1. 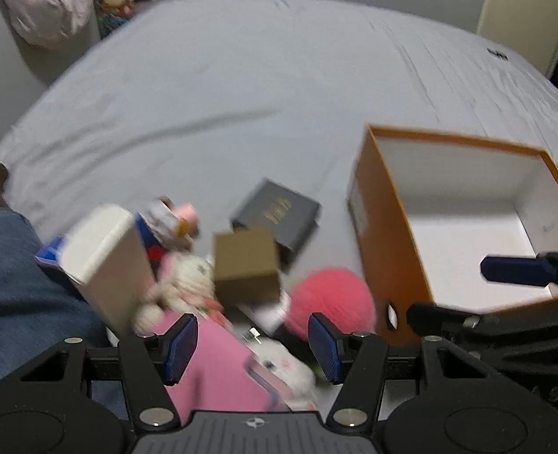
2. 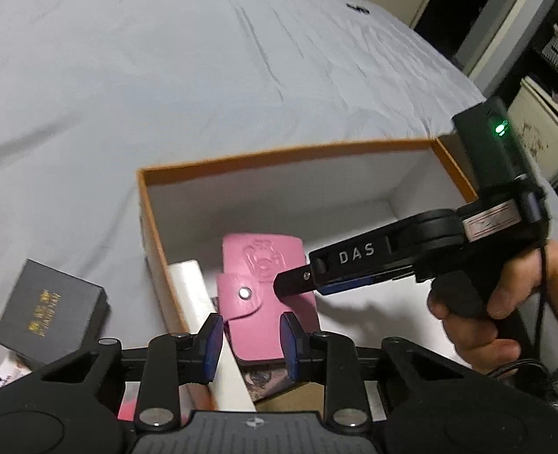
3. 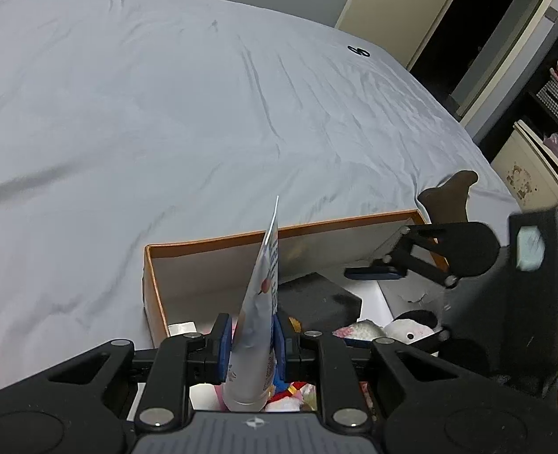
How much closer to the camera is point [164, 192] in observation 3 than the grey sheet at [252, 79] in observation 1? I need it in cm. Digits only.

21.8

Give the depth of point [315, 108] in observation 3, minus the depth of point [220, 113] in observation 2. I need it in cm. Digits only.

25.6

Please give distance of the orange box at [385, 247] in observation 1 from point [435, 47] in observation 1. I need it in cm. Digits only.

90.7

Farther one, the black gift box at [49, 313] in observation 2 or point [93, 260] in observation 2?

point [93, 260] in observation 2

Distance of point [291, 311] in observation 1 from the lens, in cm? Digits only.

28.0

